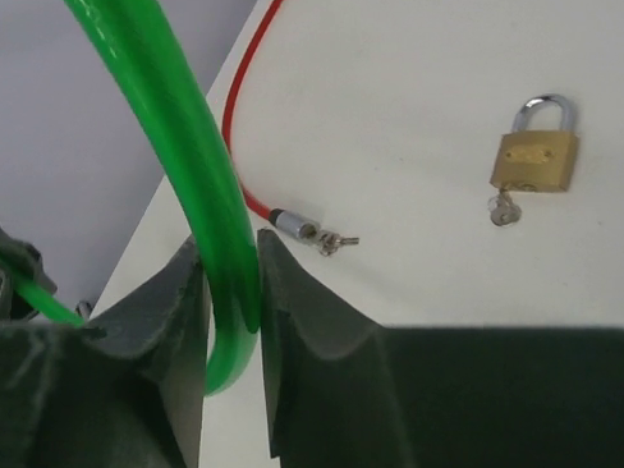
- How much left-right adjustment before the fingers are lined up with the padlock (cm)? No need to be exact.
- Right by 20 cm
- Distance the end effector must still advance to draw level with the padlock (cm)? No need to be exact.
- About 14 cm
